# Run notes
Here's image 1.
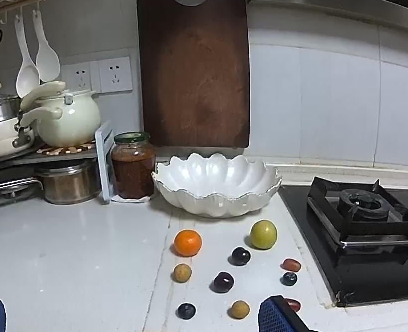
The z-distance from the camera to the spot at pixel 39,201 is sixty-eight centimetres.
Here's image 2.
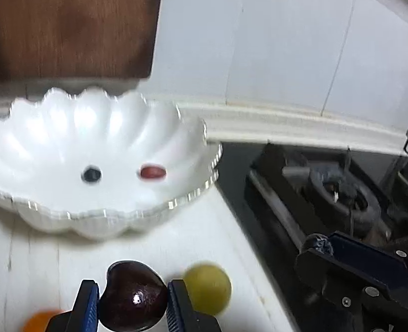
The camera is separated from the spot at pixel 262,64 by fifty-four centimetres.
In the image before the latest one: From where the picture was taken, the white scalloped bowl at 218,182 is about seventy-seven centimetres away.
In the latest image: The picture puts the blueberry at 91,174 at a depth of thirty-four centimetres.
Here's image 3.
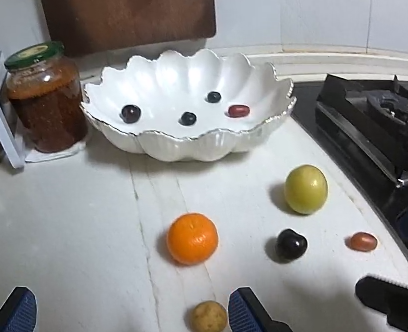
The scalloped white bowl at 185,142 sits thirty centimetres from the camera.
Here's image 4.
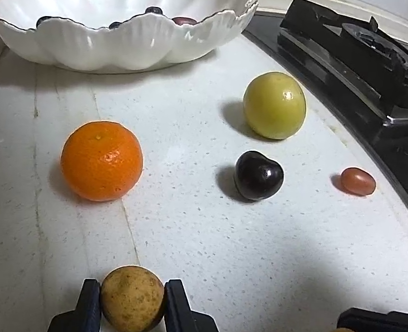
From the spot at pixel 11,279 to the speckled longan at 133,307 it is seven centimetres.
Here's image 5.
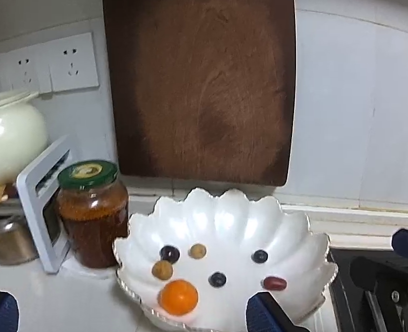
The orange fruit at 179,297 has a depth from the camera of thirty-two centimetres.
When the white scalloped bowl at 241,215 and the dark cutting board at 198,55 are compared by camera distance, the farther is the white scalloped bowl.
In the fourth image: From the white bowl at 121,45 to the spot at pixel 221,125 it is nine centimetres.
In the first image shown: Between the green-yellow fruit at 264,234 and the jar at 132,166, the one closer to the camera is the green-yellow fruit.
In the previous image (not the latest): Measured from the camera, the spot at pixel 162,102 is twenty-four centimetres away.
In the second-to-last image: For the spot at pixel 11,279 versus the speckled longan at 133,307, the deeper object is the spot at pixel 11,279.
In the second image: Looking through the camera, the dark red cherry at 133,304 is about ten centimetres away.
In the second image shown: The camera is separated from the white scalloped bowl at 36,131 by thirty-seven centimetres.
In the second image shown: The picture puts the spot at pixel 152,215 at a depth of twenty-six centimetres.
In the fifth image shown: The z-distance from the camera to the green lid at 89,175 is thirty-eight centimetres.
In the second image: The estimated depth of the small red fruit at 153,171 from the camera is thirty-seven centimetres.
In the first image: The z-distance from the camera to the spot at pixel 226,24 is seventy centimetres.
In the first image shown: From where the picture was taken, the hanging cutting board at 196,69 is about seventy-three centimetres away.
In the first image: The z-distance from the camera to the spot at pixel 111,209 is sixty-four centimetres.
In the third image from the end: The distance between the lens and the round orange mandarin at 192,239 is twenty-four centimetres.
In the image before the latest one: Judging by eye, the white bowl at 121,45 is twenty-one centimetres from the camera.
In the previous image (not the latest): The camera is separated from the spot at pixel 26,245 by fourteen centimetres.
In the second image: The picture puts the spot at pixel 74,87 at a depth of forty-three centimetres.
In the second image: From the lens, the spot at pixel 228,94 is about fifty-five centimetres away.
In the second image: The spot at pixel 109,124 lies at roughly forty-four centimetres from the camera.
